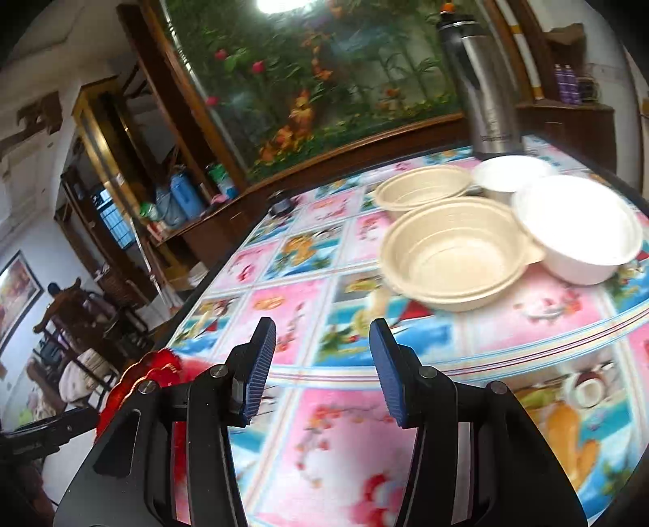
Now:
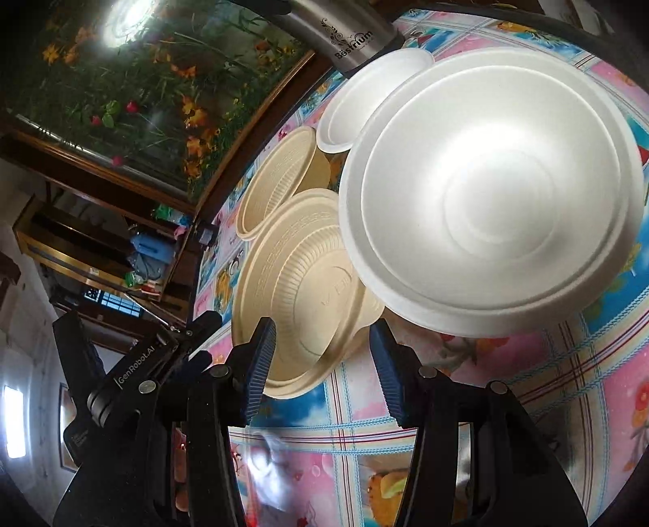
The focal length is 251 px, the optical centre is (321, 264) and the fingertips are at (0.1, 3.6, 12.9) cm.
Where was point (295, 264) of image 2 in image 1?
[434, 242]
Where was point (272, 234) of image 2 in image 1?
[435, 212]
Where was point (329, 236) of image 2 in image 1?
[475, 236]
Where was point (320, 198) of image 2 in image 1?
[491, 206]
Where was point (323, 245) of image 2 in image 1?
[466, 239]
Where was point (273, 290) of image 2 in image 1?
[412, 249]
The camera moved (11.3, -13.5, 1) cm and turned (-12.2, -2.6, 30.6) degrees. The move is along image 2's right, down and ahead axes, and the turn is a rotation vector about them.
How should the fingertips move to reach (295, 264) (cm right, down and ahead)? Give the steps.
Match in image 1: (434, 242)
Lens distortion: small
Corrected for the turn = (434, 242) rotated by (12.2, 2.6, -30.6) degrees = (411, 124)
Parallax in y = 124 - 264 = -140 px
Pixels from centre = 124 - 264 = -140 px
Depth = (focal length * move down - pixels from centre * move ahead) / parallax = (251 * (-13.5) - (-140) * 1) / (-140) = (-3388.5 - (-140)) / (-140) = -3248.5 / (-140) = 23.2 cm
Right of the camera = (x - centre x) * depth / focal length = (295 - 321) * 23.2 / 251 = -2.4 cm
Down from the camera = (y - centre y) * depth / focal length = (264 - 264) * 23.2 / 251 = 0.0 cm
From the fingertips = (right, down, depth) - fingertips = (-2.4, 0.0, 23.2) - (0.1, 3.6, 12.9) = (-2.5, -3.6, 10.3) cm
Between the fingers? no
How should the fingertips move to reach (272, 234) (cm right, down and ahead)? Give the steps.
Match in image 1: (435, 212)
Lens distortion: too large to triangulate
Estimated depth ~ 20.9 cm
Right of the camera = (x - centre x) * depth / focal length = (272 - 321) * 20.9 / 251 = -4.1 cm
Down from the camera = (y - centre y) * depth / focal length = (234 - 264) * 20.9 / 251 = -2.5 cm
From the fingertips = (right, down, depth) - fingertips = (-4.1, -2.5, 20.9) - (0.1, 3.6, 12.9) = (-4.2, -6.1, 8.0) cm
Between the fingers? no
